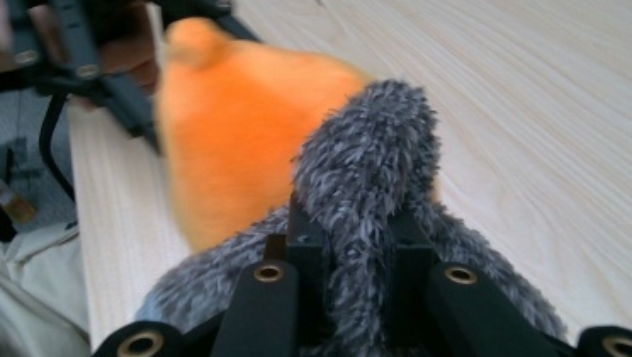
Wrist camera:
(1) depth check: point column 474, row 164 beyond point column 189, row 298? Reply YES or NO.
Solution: YES
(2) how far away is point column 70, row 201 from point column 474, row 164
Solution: 126.3 cm
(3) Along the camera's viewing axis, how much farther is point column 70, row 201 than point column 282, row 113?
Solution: 101.4 cm
